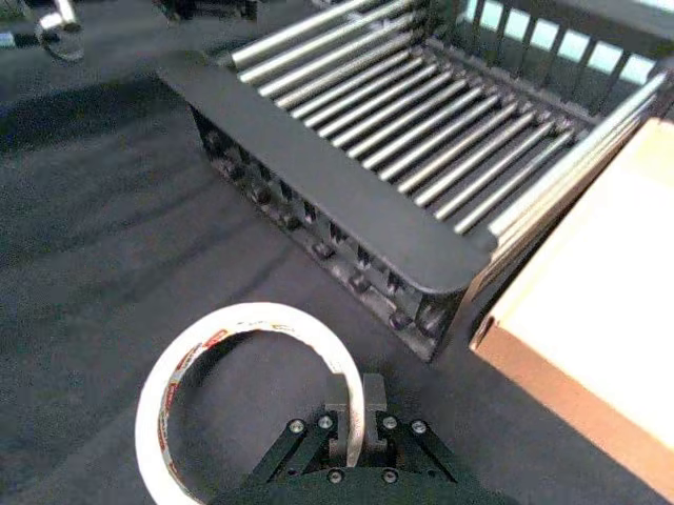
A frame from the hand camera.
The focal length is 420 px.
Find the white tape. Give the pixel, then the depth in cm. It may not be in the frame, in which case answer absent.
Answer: column 248, row 395, 21.3 cm
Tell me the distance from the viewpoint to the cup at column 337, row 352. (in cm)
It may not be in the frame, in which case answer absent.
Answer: absent
